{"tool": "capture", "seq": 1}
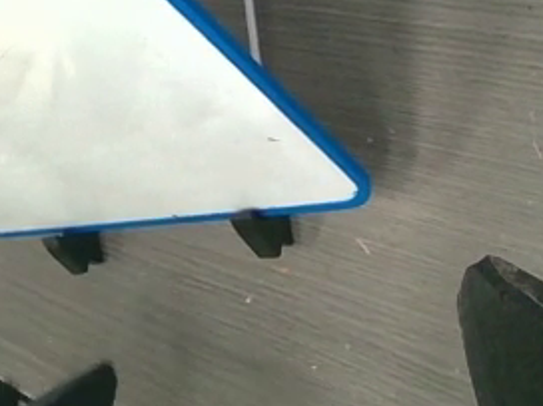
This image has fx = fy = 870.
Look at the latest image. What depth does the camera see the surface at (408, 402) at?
The depth of the surface at (408, 402) is 0.412 meters.
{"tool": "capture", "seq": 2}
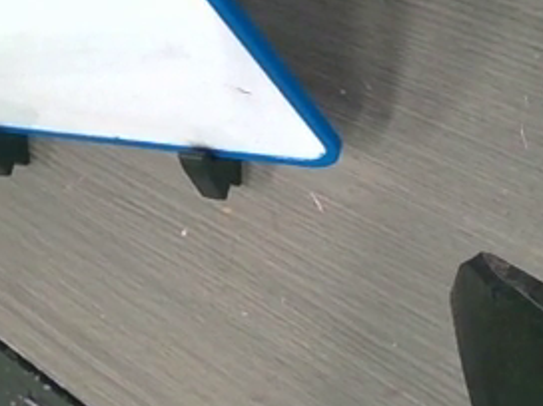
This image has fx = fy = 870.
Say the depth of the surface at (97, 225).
The estimated depth of the surface at (97, 225) from the camera is 0.457 meters.
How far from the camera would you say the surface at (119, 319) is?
The surface at (119, 319) lies at roughly 0.462 meters from the camera.
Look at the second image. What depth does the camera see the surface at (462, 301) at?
The distance from the camera to the surface at (462, 301) comes out to 0.148 meters.
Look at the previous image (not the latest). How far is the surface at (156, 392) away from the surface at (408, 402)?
The direct distance between the surface at (156, 392) and the surface at (408, 402) works out to 0.164 meters.
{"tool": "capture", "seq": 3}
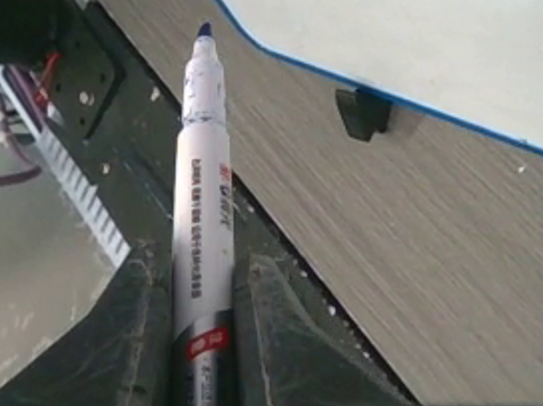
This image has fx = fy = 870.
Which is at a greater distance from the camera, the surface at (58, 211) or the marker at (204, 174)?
Comparing the surface at (58, 211) with the marker at (204, 174), the object at greater depth is the surface at (58, 211).
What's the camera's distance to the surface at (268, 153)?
The surface at (268, 153) has a depth from the camera of 0.512 meters.
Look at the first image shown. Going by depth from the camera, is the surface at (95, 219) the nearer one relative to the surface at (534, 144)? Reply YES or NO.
NO.
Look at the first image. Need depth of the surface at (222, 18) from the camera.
The camera is separated from the surface at (222, 18) by 0.445 meters.
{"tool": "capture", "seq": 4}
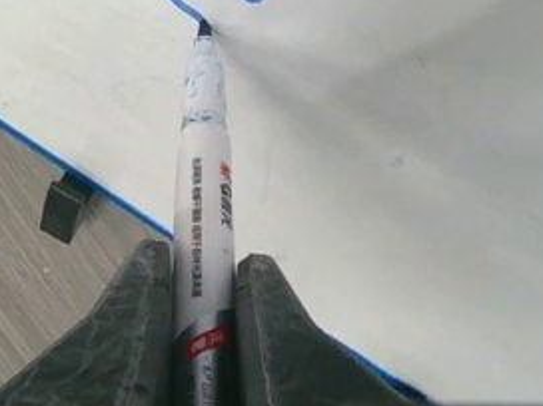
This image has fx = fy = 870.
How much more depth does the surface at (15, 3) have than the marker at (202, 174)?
The offset in depth of the surface at (15, 3) relative to the marker at (202, 174) is 0.075 meters.
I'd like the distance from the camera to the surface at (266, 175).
The range from the camera to the surface at (266, 175) is 0.233 meters.
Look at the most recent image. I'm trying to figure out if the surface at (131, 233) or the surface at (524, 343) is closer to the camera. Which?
Of the surface at (131, 233) and the surface at (524, 343), the one in front from the camera's view is the surface at (524, 343).
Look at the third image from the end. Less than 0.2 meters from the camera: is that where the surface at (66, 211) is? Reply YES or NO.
NO.
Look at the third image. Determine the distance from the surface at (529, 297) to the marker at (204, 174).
Going straight from the surface at (529, 297) to the marker at (204, 174) covers 0.291 meters.
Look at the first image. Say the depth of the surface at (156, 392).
Measured from the camera, the surface at (156, 392) is 0.509 meters away.
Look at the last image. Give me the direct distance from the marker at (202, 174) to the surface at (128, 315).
The real-world distance between the marker at (202, 174) and the surface at (128, 315) is approximately 0.045 meters.
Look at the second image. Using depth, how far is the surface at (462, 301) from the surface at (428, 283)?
The Euclidean distance from the surface at (462, 301) to the surface at (428, 283) measures 0.221 meters.
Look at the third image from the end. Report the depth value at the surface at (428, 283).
Along the camera's viewing axis, the surface at (428, 283) is 0.366 meters out.
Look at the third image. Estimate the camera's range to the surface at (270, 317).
The depth at the surface at (270, 317) is 0.111 meters.
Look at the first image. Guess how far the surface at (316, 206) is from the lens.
The image puts the surface at (316, 206) at a depth of 0.394 meters.
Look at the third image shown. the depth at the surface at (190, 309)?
From where the picture was taken, the surface at (190, 309) is about 0.130 meters away.
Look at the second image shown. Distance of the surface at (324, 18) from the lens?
The camera sees the surface at (324, 18) at a depth of 0.365 meters.
